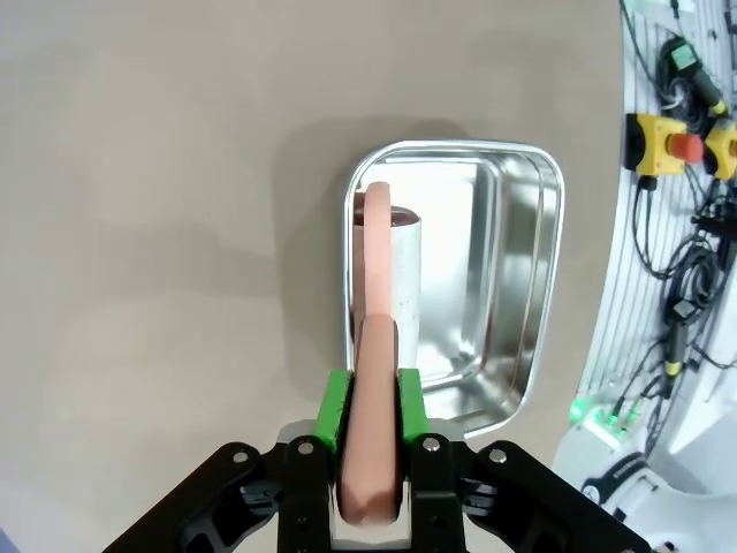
The spot at (230, 207) and the spot at (305, 378): distance in cm? Number only.
12.3
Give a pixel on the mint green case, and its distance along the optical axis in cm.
Can't see any mint green case
Depth to the spot at (152, 54), please. Measure in cm. Number only.
17.9
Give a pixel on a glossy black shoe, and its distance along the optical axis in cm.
Can't see any glossy black shoe
the depth at the table near (173, 232) in cm? Number only.
21.7
Where in the image do you see a pan, and how far from the camera (in cm)?
(539, 288), 24.4 cm
